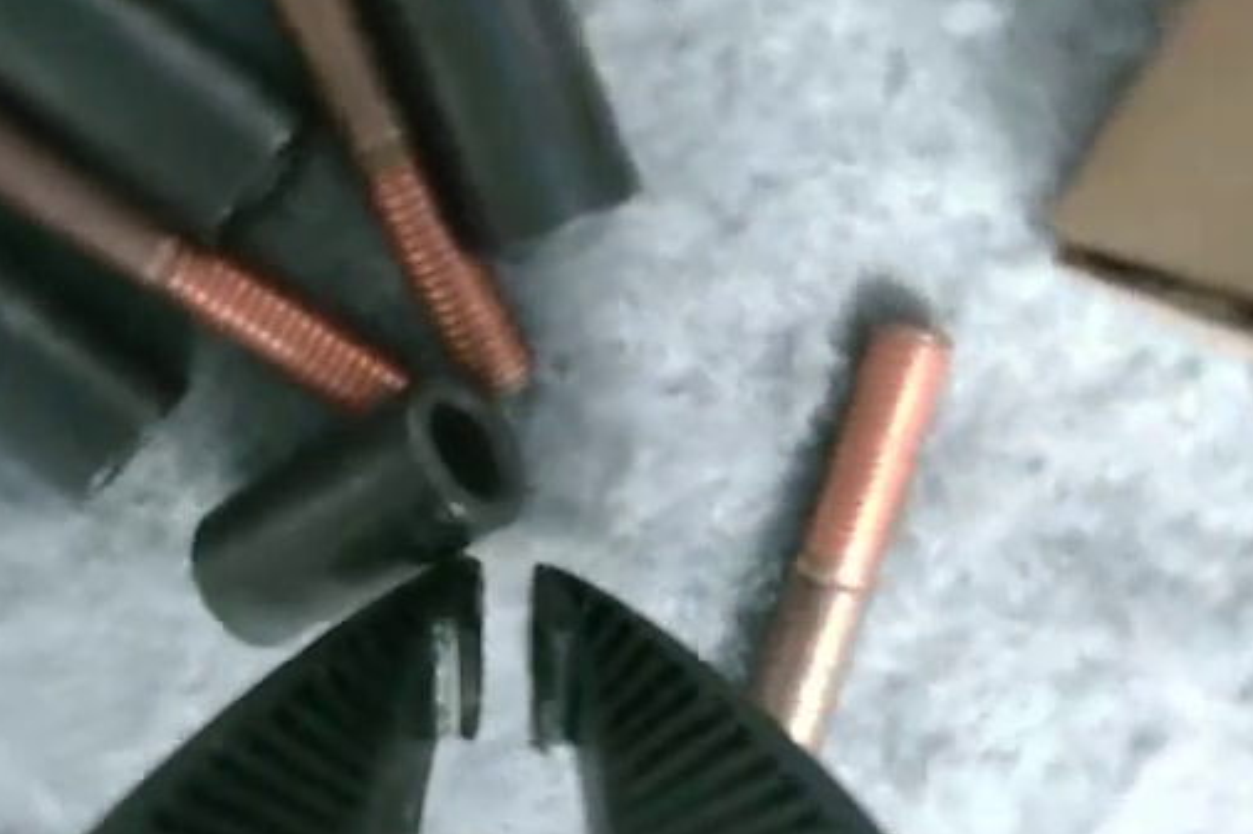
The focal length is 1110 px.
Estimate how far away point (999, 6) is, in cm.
11.6
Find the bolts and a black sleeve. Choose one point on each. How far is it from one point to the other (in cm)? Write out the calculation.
Bolts: pixel (256, 310), depth: about 11.7 cm
Black sleeve: pixel (357, 508), depth: about 11.1 cm
Gap across the image: about 2.3 cm
Depth gap = 11.7 - 11.1 = 0.6 cm
Total distance = sqrt(gap across the image^2 + depth gap^2) = sqrt(2.3^2 + 0.6^2) = 2.4 cm
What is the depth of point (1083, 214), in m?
0.12
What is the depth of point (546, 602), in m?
0.12
